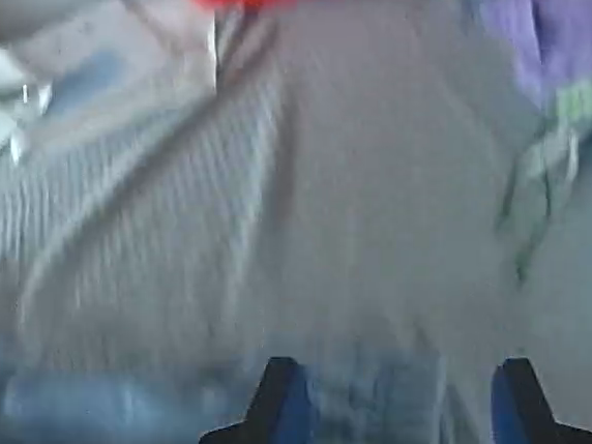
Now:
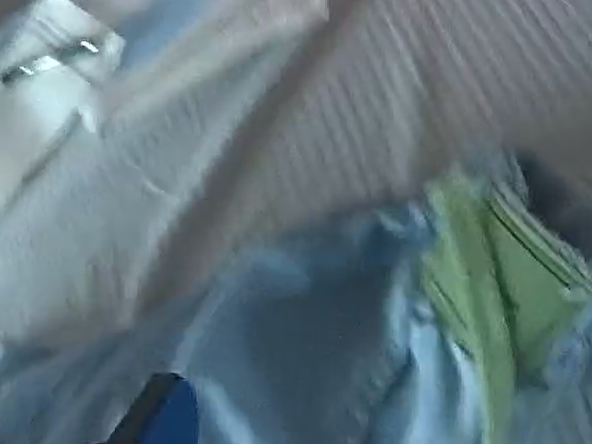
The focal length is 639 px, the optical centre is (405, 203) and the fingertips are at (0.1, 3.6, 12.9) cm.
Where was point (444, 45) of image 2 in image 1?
[305, 119]
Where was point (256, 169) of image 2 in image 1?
[145, 197]
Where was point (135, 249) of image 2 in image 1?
[39, 249]
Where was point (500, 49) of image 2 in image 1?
[347, 124]
